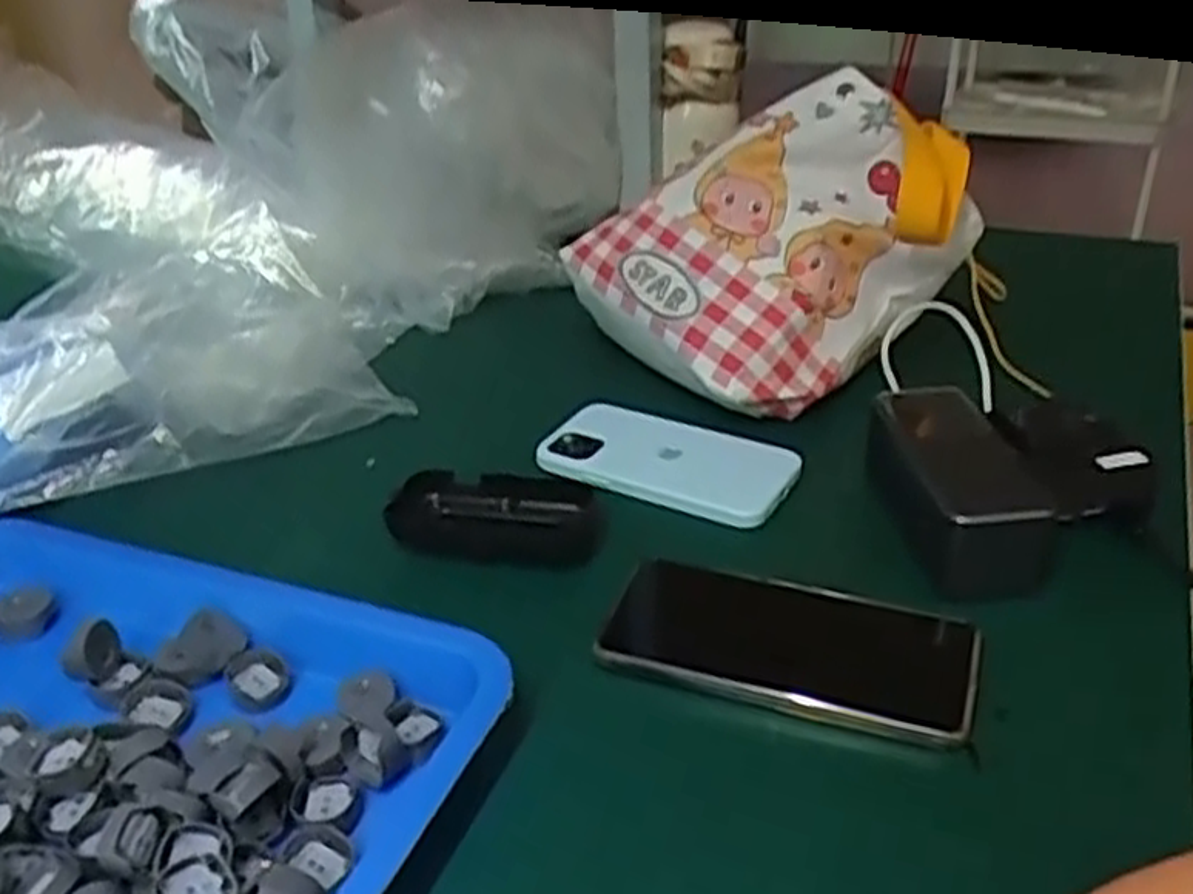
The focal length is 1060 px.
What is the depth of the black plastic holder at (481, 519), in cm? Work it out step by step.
Endpoints: (384, 509), (604, 527)
Actual span ≈ 12.1 cm
Apparent span = √((604 - 384)² + (527 - 509)²) = 221 px
Distance from the camera = focal length · actual span / apparent span = 1060 · 12.1 / 221 = 58.0 cm
